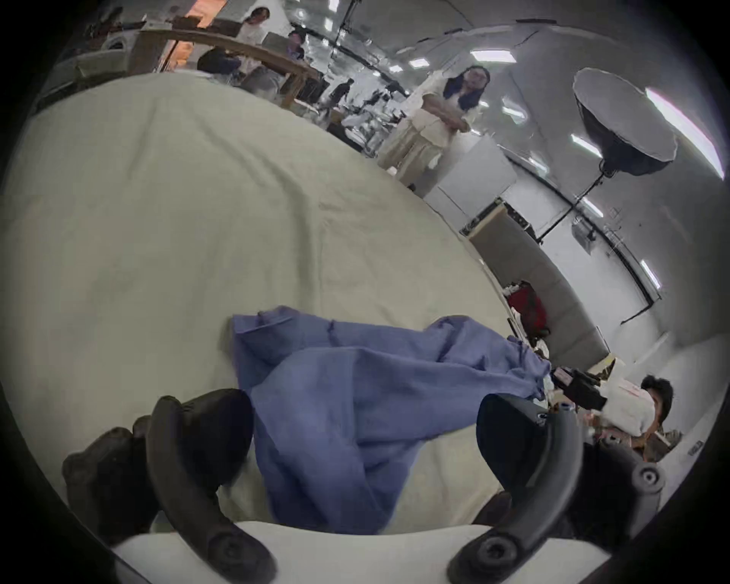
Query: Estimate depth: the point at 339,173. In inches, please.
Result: It's about 16.8 inches away.
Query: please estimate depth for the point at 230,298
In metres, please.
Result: The depth is 0.117 metres.
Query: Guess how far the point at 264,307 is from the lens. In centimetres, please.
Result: 13.0 centimetres from the camera.
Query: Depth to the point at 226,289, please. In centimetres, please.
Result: Roughly 11.8 centimetres from the viewpoint.
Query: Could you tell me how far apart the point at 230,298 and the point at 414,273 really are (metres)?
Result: Around 0.263 metres.
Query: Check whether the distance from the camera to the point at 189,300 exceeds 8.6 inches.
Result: Nope.
